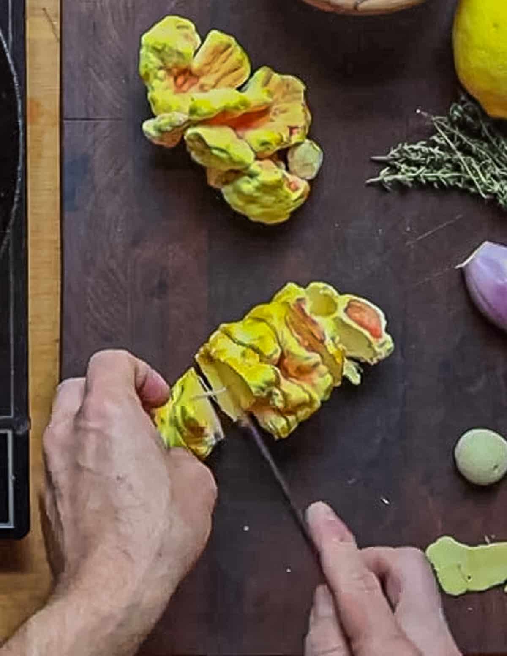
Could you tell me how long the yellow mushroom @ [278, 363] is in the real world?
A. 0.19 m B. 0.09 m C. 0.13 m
C
